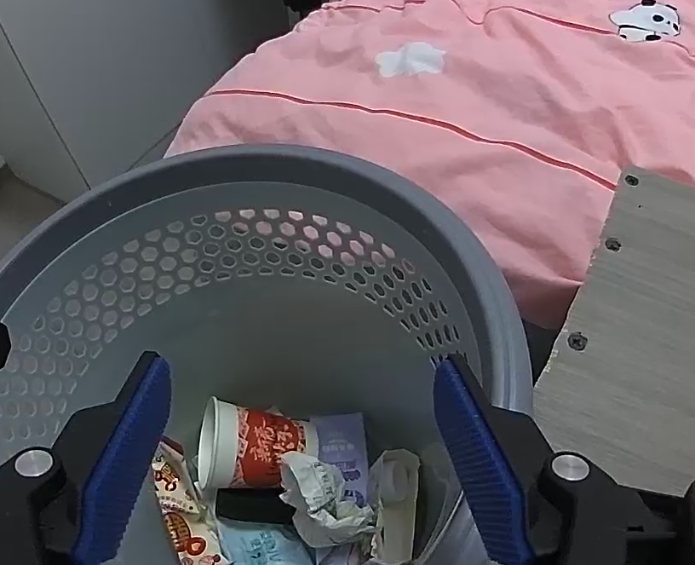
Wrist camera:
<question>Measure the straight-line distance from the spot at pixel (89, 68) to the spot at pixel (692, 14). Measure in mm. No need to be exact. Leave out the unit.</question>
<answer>1225</answer>
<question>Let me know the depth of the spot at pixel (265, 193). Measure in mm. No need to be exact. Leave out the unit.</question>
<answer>278</answer>
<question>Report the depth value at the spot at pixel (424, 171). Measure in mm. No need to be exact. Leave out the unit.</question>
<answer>398</answer>
